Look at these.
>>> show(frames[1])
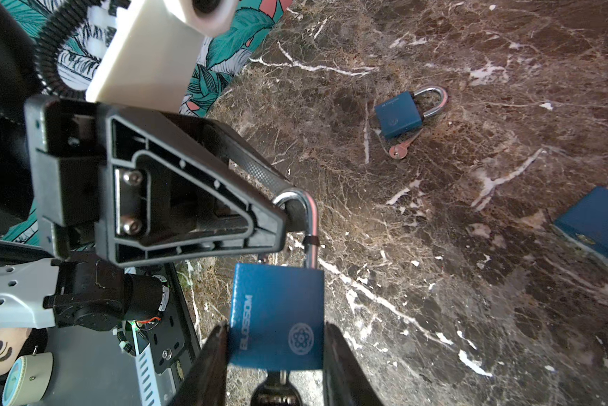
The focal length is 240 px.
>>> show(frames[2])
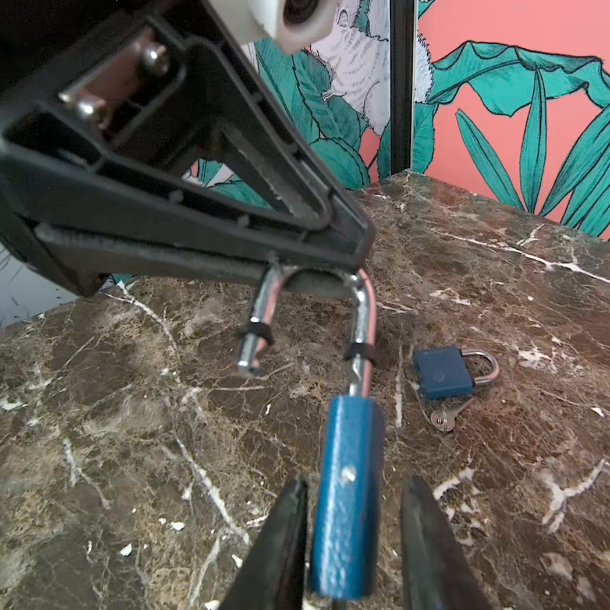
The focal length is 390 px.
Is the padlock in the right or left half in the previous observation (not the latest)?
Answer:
right
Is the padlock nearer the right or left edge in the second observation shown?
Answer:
right
